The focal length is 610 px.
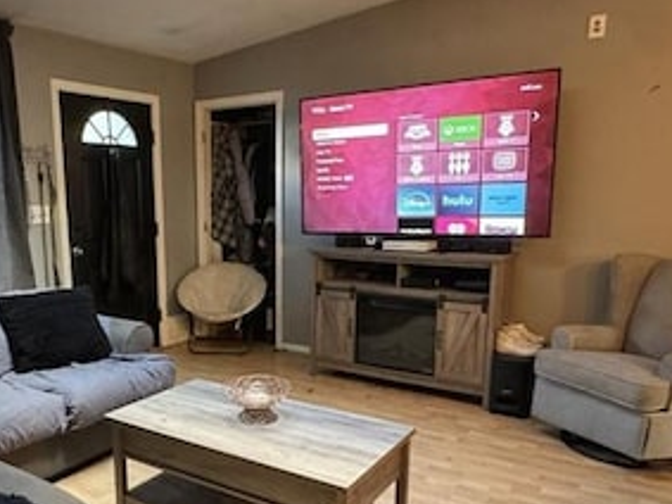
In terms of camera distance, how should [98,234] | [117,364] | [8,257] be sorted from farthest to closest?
[98,234]
[8,257]
[117,364]

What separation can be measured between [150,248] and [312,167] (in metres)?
1.53

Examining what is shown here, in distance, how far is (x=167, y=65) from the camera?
4.98m

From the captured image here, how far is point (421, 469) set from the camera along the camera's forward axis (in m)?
2.88

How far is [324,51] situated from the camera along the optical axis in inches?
187

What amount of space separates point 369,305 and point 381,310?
0.09 metres

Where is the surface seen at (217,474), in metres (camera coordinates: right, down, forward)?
(-0.42, 0.77, 1.98)

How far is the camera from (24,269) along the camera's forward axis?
3665 millimetres

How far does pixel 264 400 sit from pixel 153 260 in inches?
120

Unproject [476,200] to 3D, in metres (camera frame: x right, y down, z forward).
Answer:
(0.80, -0.28, 3.94)

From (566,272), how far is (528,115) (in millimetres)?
1009

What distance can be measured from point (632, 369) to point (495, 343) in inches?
31.6

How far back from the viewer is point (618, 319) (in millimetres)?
3679

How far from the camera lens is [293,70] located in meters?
4.86

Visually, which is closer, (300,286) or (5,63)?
(5,63)

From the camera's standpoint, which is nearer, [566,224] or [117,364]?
[117,364]

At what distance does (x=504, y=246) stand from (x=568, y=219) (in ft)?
1.29

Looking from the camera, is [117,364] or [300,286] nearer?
[117,364]

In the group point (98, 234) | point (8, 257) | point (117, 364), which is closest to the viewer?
point (117, 364)

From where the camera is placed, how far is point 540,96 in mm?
3755

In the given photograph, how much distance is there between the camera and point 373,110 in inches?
165

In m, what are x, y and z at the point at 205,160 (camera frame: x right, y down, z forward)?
(-1.19, -0.78, 5.33)

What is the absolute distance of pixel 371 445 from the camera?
6.65ft
